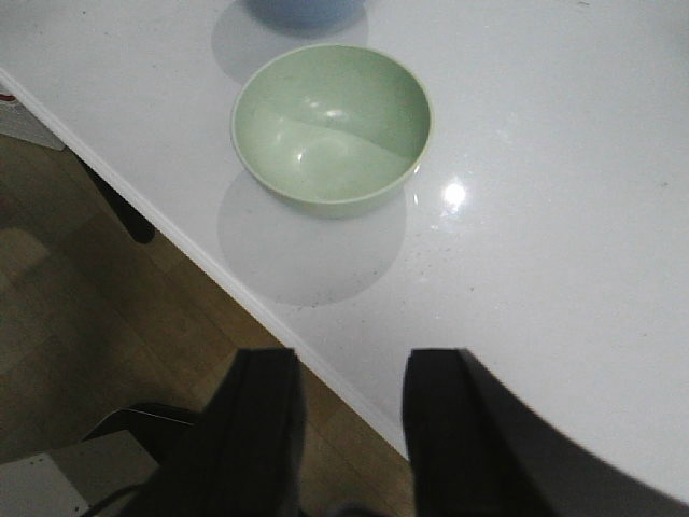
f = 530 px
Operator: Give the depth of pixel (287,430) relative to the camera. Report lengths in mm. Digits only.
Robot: 86
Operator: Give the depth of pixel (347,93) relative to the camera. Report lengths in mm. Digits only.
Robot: 403
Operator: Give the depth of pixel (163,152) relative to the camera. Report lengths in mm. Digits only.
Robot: 413
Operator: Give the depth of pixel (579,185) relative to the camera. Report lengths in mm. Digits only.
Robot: 392
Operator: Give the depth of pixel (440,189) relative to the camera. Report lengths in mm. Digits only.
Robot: 393
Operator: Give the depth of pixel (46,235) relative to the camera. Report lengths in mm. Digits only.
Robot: 1277
